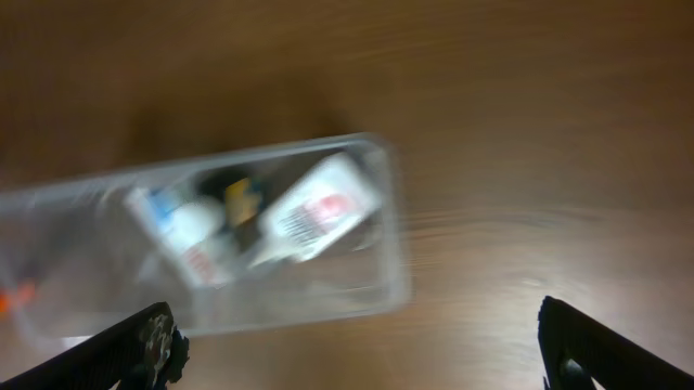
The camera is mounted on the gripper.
How far does the camera sit from point <388, 213>? No need to be exact.
Roughly 346mm from the viewpoint.
Point <364, 176> and point <388, 213>: distance? No need to be exact.
Looks like 58mm.
How far is point <402, 343> located from point <313, 328>? No need to be exact.
Best guess: 97mm.
depth of point <394, 179>
No need to be exact.
The camera is 338mm from point <394, 179>.
Distance of point <394, 179> relative to point <279, 212>? No need to be exact.
Just about 113mm.
how far away is point <658, 64> from the camera in this shot
No need to be exact.
It's 299mm away.
